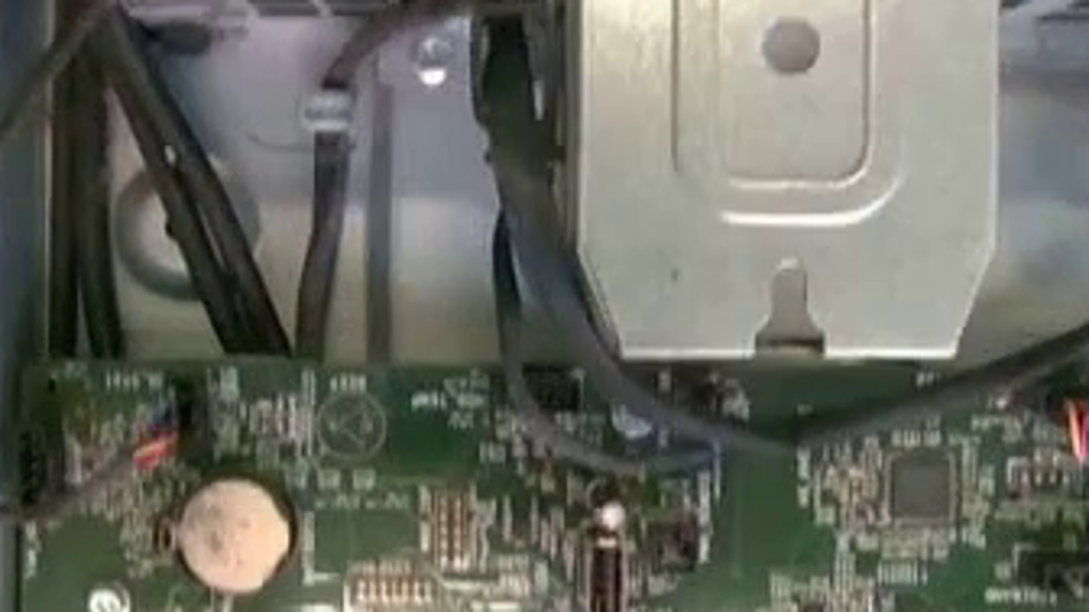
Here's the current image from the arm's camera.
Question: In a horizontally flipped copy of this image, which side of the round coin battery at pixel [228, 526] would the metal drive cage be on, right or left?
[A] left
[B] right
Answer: [A] left

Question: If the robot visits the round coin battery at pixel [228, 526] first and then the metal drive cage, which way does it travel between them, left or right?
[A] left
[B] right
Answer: [B] right

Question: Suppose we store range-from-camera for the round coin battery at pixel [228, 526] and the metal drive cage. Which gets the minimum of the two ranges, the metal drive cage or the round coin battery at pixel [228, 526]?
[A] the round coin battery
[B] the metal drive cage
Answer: [B] the metal drive cage

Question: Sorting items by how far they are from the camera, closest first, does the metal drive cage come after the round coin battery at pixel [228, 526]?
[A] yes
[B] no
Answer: [B] no

